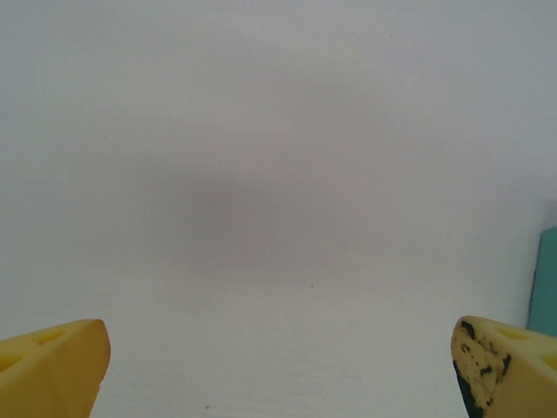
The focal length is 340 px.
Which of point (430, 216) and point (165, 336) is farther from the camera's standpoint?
point (430, 216)

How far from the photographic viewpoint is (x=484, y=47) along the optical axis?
321 mm

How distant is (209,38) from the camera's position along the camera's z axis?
26.9 cm

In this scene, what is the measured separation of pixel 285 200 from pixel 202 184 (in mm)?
58

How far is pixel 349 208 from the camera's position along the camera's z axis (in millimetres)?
242

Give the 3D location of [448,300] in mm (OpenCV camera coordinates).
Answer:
(119, 62, 232)

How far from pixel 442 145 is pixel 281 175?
0.452 feet

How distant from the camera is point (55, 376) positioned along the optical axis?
0.248ft

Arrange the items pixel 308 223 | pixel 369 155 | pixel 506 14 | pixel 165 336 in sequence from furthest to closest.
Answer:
pixel 506 14 > pixel 369 155 > pixel 308 223 > pixel 165 336

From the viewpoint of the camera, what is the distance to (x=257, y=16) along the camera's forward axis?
28.5 cm

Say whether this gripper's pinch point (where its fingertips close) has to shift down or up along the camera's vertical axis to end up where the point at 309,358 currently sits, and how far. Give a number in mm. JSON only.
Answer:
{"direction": "down", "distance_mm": 55}

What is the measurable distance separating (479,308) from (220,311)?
0.581ft

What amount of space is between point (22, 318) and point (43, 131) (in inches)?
4.63

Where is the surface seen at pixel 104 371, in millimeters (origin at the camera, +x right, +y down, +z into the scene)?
(-49, 46, 96)

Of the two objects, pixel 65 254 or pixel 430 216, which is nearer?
pixel 65 254

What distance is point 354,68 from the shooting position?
28.5 centimetres

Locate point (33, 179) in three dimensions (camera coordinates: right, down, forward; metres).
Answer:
(-0.151, -0.018, 0.211)

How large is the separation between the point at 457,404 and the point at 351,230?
0.126 meters

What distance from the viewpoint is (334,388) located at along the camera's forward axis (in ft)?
0.661

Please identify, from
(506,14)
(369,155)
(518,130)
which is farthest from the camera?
(506,14)

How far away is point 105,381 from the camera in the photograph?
18.3 centimetres

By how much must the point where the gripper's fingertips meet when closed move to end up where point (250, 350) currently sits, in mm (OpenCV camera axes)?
(-17, 49, 108)

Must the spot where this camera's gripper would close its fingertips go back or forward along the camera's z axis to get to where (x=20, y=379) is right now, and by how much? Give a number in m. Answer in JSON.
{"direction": "back", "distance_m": 0.027}

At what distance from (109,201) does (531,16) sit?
0.437 metres

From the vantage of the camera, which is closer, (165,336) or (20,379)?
(20,379)

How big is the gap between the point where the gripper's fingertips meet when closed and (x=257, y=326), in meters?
0.119

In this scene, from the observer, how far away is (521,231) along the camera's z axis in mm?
261
